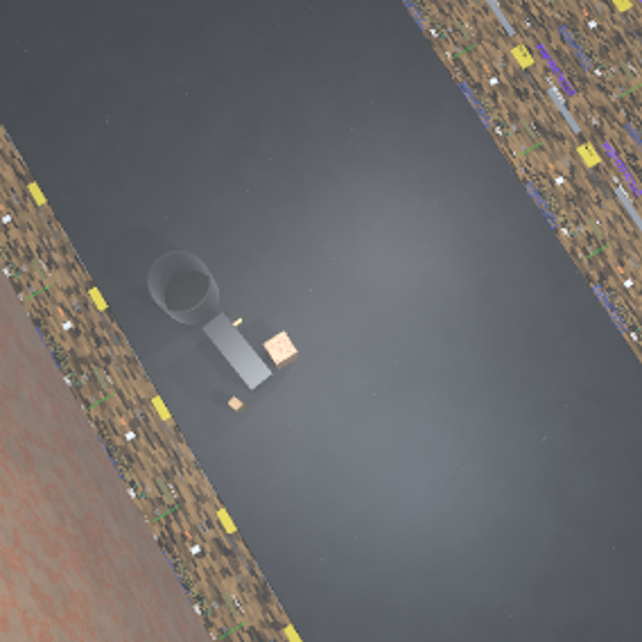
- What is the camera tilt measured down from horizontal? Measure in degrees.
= 80
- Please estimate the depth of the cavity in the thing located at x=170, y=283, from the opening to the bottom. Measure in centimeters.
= 11.0
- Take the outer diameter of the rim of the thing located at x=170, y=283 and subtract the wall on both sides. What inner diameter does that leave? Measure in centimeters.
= 9.0
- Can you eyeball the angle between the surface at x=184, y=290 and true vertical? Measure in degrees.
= 89
